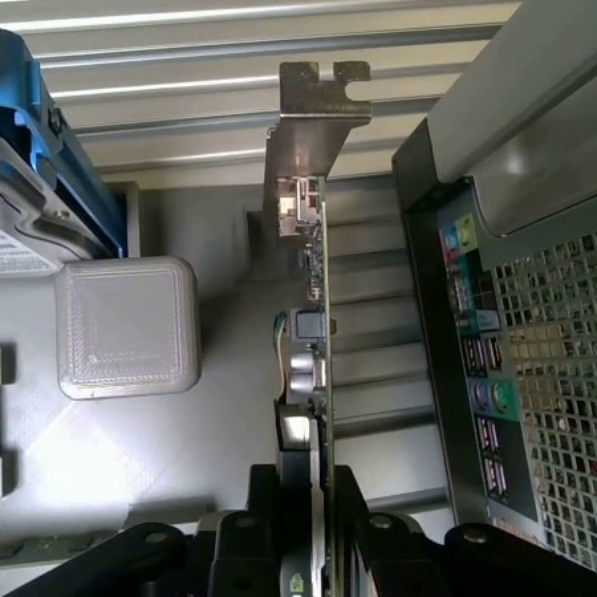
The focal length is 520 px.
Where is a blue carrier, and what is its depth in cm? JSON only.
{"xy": [4, 69], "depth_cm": 10.1}
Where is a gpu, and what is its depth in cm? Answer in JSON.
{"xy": [319, 346], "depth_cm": 13.2}
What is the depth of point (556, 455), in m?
0.183
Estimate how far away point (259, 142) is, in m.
0.271
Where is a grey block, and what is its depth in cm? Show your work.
Location: (128, 327)
Edges: (58, 332), (198, 322)
Apparent size = sqrt((198 - 58)^2 + (332 - 322)^2) = 140 px
Real size ≈ 2.9 cm
Depth = focal length * real size / apparent size = 520 * 2.9 / 140 = 10.8 cm
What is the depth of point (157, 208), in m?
0.259
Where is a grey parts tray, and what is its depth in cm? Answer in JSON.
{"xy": [183, 464], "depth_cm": 23.9}
